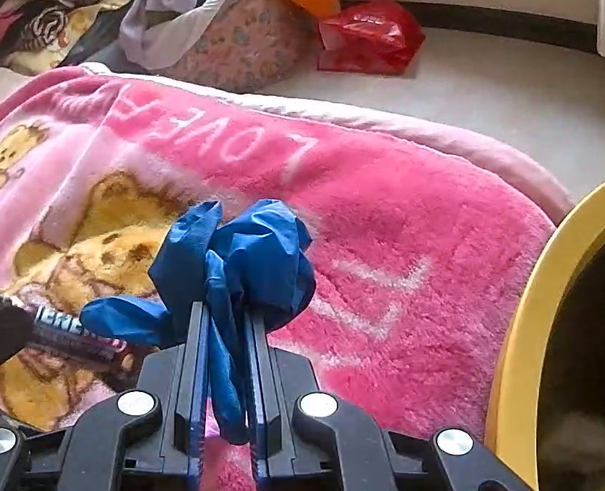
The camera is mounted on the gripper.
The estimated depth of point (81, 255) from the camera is 31 cm.
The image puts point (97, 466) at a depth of 6 cm.
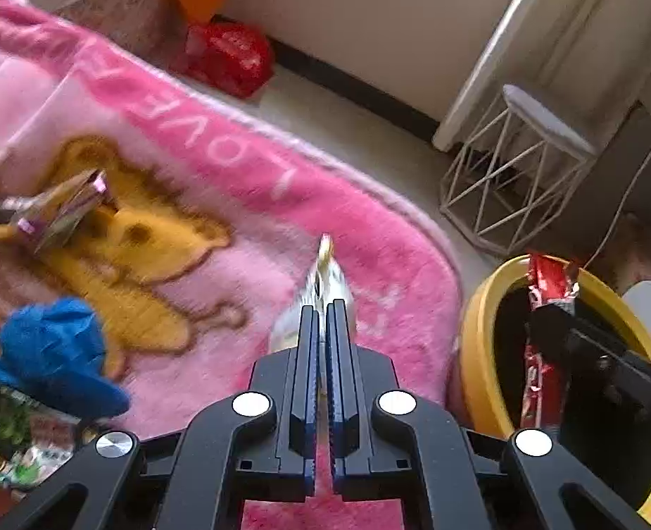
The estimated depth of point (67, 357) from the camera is 17 cm.
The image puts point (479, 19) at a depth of 117 cm.
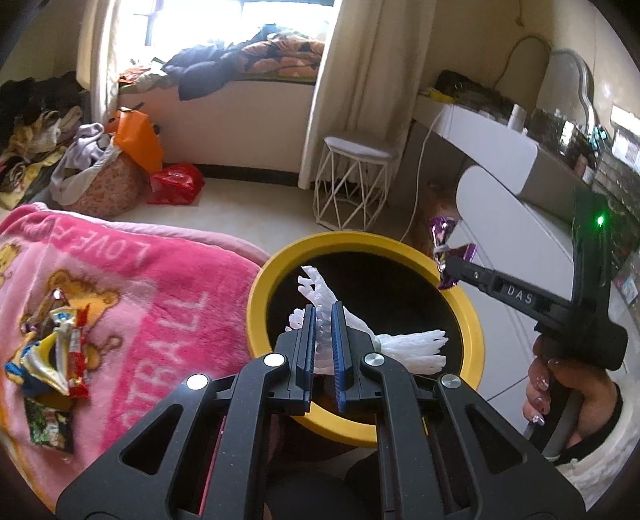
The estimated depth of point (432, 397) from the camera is 7 cm.
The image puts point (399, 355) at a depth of 15 cm.
